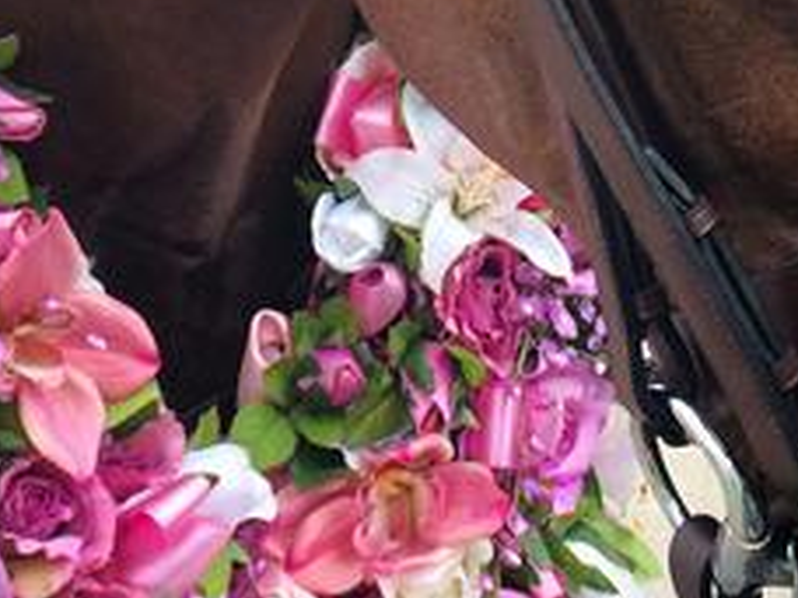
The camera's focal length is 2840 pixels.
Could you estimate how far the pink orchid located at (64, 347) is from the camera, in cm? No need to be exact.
88 centimeters
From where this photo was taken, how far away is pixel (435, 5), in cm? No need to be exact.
73 centimeters
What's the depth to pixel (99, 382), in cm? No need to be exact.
89 centimeters
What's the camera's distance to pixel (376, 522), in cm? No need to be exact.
94 centimeters
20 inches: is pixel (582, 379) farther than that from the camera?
Yes
